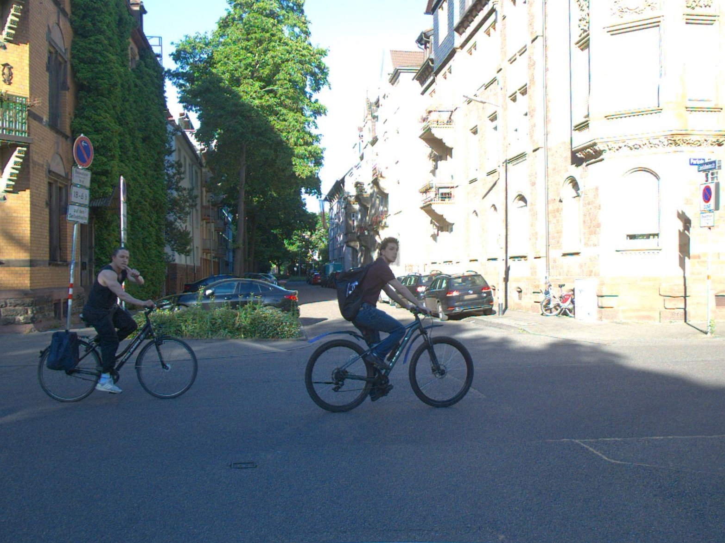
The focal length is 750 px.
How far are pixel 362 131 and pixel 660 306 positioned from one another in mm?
62580

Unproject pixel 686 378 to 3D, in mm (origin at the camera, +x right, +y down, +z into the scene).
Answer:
(4336, 1367, 9951)

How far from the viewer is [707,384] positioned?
9.42m

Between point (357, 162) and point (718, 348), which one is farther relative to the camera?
point (357, 162)

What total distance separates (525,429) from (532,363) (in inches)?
175

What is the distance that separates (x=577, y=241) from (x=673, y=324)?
535 centimetres

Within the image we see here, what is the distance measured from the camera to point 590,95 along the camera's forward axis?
2066 cm

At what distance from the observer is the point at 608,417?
755cm

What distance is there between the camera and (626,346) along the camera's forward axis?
46.2ft

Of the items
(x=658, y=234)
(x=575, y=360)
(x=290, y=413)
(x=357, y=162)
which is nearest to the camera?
(x=290, y=413)

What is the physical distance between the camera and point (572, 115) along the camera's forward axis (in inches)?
871

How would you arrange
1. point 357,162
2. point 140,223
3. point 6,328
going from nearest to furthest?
point 6,328
point 140,223
point 357,162

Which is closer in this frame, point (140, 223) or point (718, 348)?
point (718, 348)

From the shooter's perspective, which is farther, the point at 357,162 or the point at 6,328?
the point at 357,162

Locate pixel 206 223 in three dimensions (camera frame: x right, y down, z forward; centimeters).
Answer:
(-1400, -407, 6745)

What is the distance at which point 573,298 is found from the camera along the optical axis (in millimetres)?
21825

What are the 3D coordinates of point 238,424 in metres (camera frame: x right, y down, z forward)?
(-1.19, 1.41, 7.26)

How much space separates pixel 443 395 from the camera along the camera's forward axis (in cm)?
812

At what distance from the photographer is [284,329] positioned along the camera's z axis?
1815cm

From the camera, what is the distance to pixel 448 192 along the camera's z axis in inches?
1426

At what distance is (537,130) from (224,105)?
59.6 feet

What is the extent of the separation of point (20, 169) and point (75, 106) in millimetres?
5346

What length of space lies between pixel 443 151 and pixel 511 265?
484 inches
